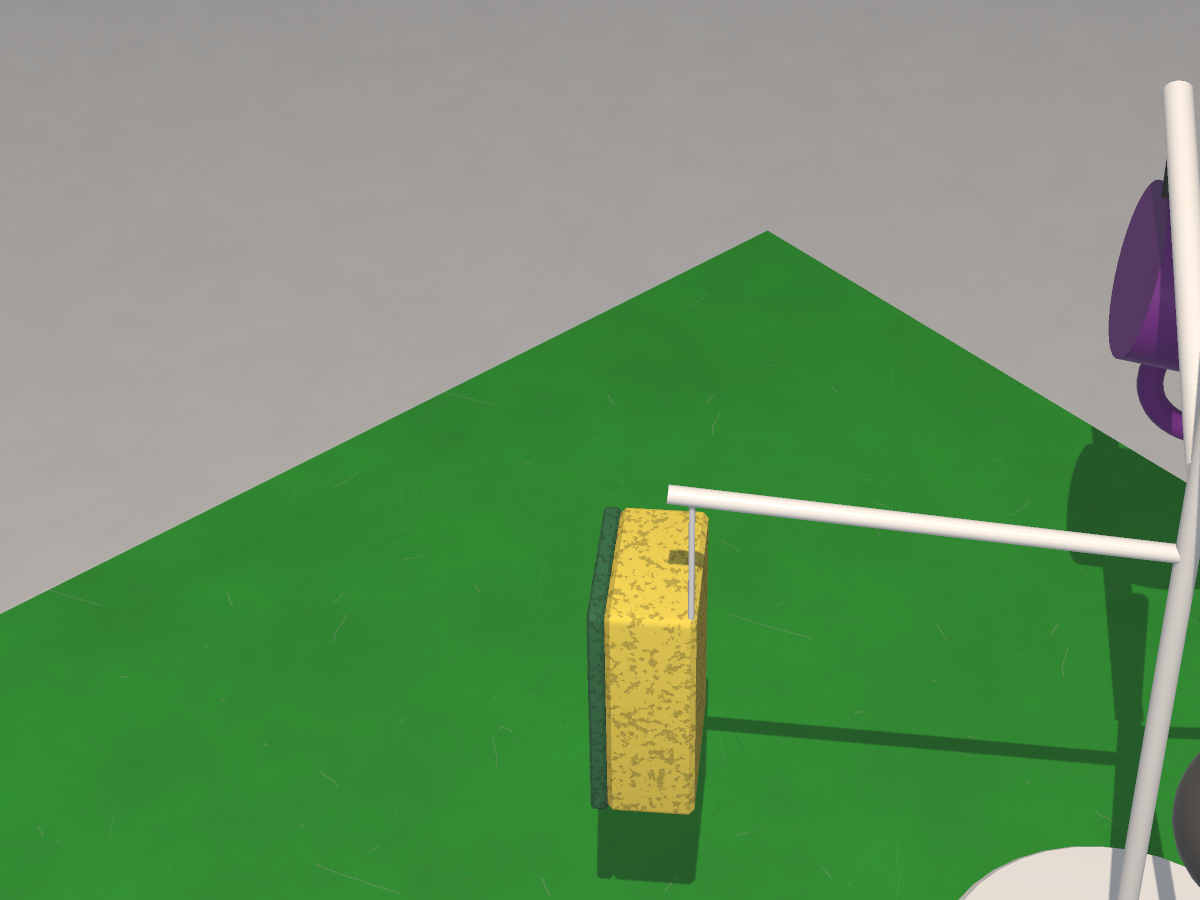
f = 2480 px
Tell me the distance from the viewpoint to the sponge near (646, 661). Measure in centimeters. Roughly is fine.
85
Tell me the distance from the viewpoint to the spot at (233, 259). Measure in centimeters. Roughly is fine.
268
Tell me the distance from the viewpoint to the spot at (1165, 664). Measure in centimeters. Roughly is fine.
83
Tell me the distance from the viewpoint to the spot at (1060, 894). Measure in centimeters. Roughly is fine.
97
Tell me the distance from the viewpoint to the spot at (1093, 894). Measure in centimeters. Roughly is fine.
97
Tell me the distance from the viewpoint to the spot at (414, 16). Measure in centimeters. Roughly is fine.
310
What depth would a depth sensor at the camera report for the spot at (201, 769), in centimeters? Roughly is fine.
105
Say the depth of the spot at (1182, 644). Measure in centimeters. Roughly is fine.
83
